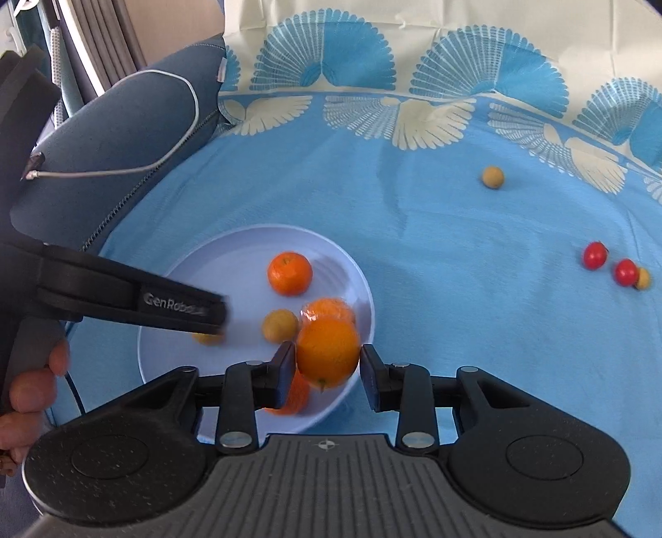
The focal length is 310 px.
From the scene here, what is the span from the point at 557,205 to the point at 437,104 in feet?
0.84

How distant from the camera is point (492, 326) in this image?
0.23 m

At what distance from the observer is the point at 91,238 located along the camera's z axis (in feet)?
1.00

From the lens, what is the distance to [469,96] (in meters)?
0.40

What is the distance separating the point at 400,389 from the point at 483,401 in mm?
28

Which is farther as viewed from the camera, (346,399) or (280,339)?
(280,339)

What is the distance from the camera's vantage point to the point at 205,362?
0.23 metres

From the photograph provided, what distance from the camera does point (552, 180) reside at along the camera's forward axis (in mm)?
316

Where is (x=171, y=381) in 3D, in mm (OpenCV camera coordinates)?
(-46, 31, 80)

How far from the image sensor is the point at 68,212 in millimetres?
264

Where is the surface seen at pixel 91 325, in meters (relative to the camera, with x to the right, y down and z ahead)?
(-0.264, 0.053, 0.269)

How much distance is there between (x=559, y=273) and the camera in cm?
24.4

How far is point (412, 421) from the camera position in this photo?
65 mm

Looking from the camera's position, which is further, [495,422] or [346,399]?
[346,399]

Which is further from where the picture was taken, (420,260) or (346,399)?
(420,260)

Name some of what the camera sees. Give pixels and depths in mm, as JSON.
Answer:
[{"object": "blue cloth", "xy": [455, 256], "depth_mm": 274}, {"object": "plate", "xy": [198, 265], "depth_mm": 282}]

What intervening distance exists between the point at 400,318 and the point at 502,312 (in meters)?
0.09

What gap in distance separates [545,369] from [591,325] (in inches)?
2.97
